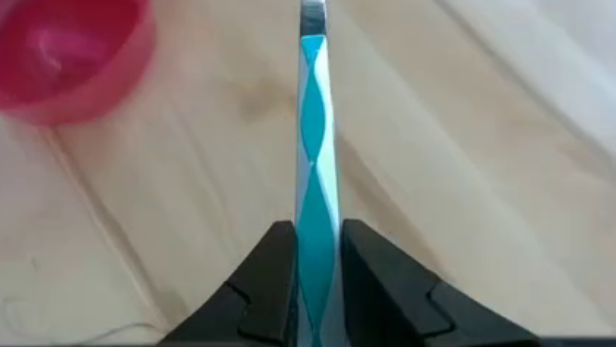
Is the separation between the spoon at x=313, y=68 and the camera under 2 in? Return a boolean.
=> false
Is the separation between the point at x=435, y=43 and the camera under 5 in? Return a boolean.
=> false
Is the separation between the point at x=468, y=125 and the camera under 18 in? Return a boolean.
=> true
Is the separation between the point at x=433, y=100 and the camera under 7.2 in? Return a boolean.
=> false
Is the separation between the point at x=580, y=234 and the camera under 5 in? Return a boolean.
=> false
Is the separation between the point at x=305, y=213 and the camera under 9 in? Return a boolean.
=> true
